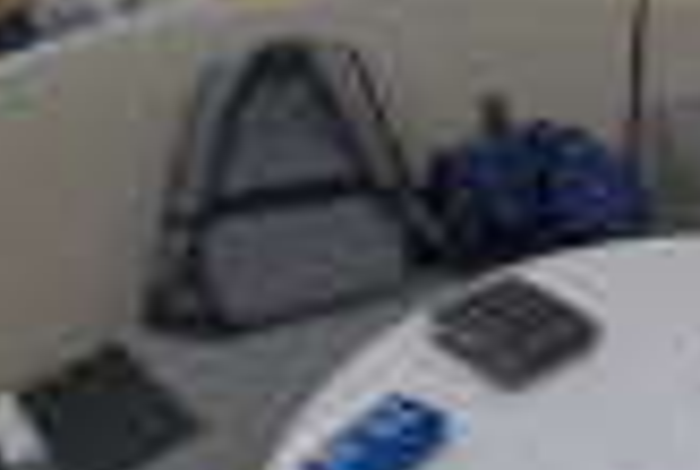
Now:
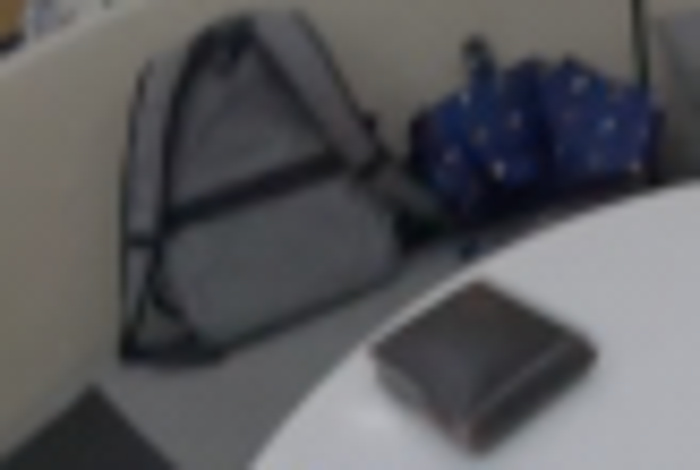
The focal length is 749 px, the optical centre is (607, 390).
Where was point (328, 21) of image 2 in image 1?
[370, 59]
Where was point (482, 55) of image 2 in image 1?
[498, 112]
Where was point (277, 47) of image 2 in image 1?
[327, 73]
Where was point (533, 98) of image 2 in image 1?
[540, 155]
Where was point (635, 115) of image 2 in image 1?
[622, 184]
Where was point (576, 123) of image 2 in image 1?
[570, 183]
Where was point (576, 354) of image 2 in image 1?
[584, 332]
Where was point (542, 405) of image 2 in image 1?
[557, 365]
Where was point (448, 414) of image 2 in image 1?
[491, 358]
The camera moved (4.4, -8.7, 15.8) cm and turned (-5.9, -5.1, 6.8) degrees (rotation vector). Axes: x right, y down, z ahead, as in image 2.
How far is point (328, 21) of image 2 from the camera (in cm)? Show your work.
Match in image 1: (370, 59)
Lens distortion: too large to triangulate
Depth by eye ≈ 99.6 cm
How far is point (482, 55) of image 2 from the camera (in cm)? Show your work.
Match in image 1: (498, 112)
Lens distortion: too large to triangulate
Depth by eye ≈ 107.6 cm
